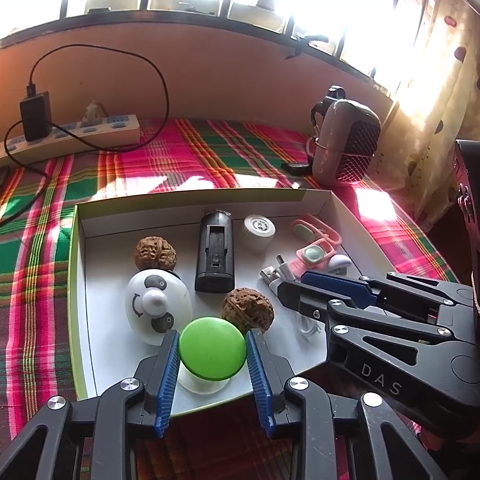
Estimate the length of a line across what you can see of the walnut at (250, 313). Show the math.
Real size ≈ 3.2 cm
Edges: (227, 294), (269, 328)
Apparent size = sqrt((269 - 227)^2 + (328 - 294)^2) = 54 px
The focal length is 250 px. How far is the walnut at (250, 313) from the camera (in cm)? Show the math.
Depth = focal length * real size / apparent size = 250 * 3.2 / 54 = 14.8 cm
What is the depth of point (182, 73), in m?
0.33
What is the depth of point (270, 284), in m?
0.18
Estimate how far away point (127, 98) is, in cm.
33.9
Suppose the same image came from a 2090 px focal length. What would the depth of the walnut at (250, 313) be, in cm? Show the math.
Depth = focal length * real size / apparent size = 2090 * 3.2 / 54 = 123.9 cm
